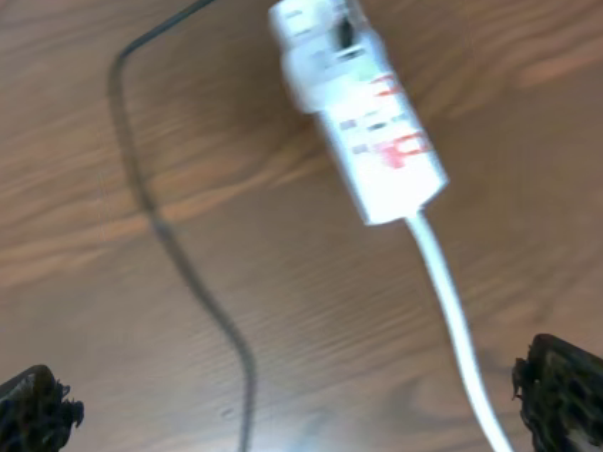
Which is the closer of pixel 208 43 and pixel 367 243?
pixel 367 243

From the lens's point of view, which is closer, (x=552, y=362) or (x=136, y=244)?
(x=552, y=362)

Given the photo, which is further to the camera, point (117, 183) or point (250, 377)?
point (117, 183)

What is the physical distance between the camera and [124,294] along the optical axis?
0.36 m

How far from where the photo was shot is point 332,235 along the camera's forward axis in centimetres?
37.8

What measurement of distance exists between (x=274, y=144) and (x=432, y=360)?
0.21m

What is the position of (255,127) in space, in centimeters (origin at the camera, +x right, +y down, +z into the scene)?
(-3.9, -8.4, 39.4)

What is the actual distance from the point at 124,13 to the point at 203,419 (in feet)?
1.18

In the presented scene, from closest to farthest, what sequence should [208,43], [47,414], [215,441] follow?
[47,414] → [215,441] → [208,43]

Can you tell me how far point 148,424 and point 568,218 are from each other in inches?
14.52

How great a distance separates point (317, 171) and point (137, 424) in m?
0.24

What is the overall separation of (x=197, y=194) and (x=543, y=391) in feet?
1.07

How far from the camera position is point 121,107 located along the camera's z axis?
1.296ft

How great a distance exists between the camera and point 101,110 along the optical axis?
1.292 feet

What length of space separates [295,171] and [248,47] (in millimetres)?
123

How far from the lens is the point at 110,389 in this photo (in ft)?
1.15

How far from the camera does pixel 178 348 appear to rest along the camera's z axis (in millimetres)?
359

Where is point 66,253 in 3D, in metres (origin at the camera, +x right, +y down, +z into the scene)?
(-0.194, 0.022, 0.370)

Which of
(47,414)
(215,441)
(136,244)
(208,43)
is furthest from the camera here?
(208,43)

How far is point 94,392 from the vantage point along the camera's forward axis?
35.1 cm

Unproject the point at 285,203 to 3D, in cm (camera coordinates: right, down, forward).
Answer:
(-1.3, -1.9, 38.2)

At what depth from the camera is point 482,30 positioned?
0.42 meters

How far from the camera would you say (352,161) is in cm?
36.5
